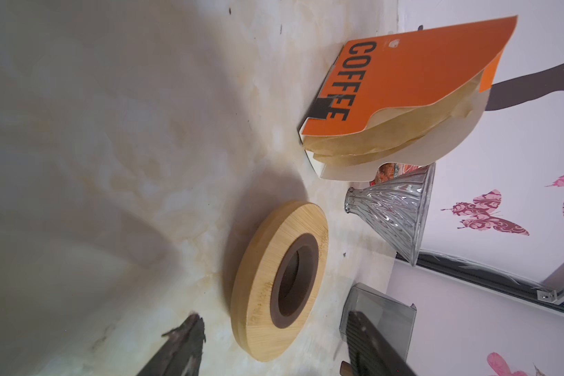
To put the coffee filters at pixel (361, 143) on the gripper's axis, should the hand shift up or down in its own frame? Up
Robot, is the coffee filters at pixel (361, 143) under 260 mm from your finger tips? Yes
